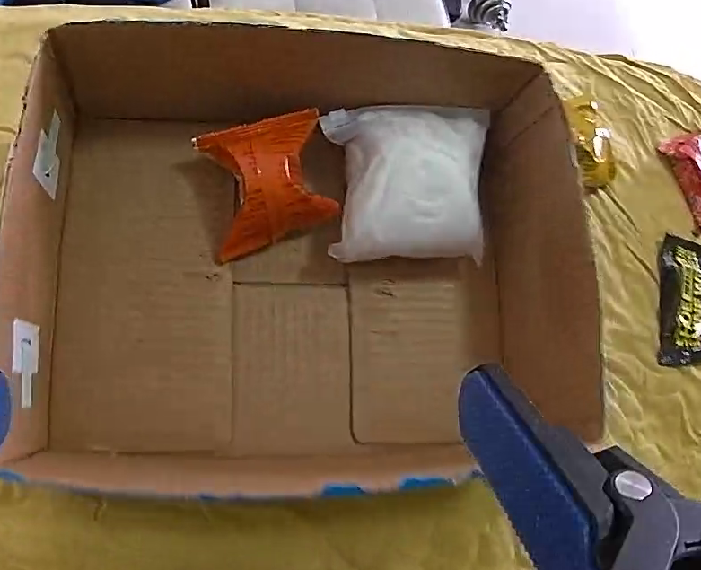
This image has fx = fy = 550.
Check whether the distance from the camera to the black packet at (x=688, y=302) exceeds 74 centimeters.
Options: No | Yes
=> No
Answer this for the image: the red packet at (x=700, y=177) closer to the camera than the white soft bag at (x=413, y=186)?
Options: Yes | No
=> No
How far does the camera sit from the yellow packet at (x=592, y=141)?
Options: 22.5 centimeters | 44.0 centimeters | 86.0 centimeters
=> 44.0 centimeters
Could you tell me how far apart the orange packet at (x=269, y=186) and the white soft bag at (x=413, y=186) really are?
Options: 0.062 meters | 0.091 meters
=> 0.091 meters
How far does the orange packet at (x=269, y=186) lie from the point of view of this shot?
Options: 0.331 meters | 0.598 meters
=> 0.331 meters
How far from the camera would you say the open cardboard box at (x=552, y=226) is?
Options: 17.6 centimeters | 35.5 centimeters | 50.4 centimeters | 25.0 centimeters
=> 35.5 centimeters
